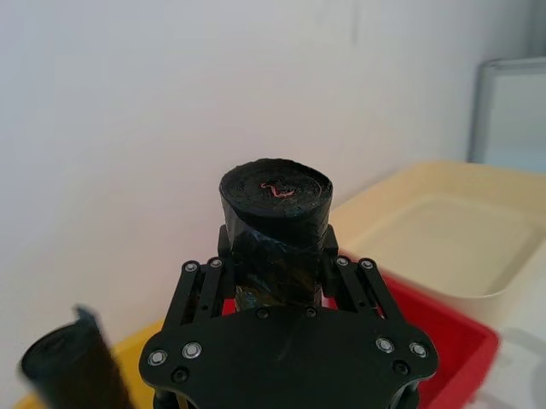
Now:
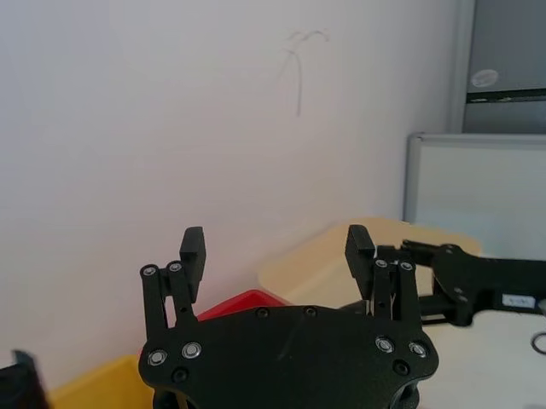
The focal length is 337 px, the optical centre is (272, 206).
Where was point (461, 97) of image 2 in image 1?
out of view
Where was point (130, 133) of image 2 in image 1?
[215, 49]
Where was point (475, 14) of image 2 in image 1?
out of view
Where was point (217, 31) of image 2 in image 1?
out of view
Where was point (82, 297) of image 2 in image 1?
[176, 224]
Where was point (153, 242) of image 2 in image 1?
hidden
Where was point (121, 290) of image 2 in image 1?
[211, 219]
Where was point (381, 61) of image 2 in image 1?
out of view
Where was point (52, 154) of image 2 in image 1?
[140, 73]
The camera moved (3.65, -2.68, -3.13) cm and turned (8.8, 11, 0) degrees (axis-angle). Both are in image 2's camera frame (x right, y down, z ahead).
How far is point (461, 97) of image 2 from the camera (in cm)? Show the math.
In image 1: out of view, so can't triangulate
Depth by eye ≈ 109.0 cm
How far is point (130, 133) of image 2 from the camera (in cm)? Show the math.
In image 1: (215, 49)
Lens distortion: small
Corrected for the turn = (215, 49) rotated by (-8.8, -11, 0) degrees = (151, 102)
Parallax in y = 102 − 133 = -31 px
Pixels from centre = 102 − 206 = -104 px
Depth = (focal length × move down − pixels from centre × move ahead) ÷ parallax = (337 × (-2.68) − (-104) × (-3.13)) ÷ (-31) = (-903.16 − 325.52) ÷ (-31) = -1228.68 ÷ (-31) = 39.6 cm
